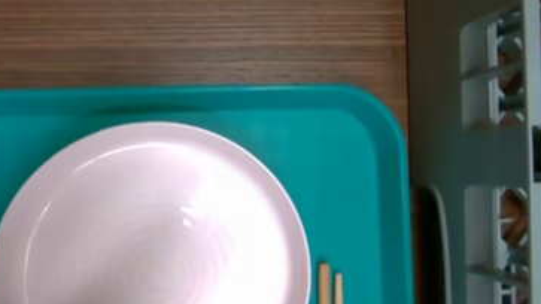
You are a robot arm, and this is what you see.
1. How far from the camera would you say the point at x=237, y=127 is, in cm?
The point at x=237, y=127 sits about 31 centimeters away.
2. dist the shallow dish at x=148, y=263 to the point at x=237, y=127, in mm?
About 102 millimeters.
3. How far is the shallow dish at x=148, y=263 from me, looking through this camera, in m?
Around 0.29 meters.
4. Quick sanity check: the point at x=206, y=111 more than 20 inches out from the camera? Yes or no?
No
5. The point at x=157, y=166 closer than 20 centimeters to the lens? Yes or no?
No
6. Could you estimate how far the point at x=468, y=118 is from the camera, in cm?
Around 29 centimeters.
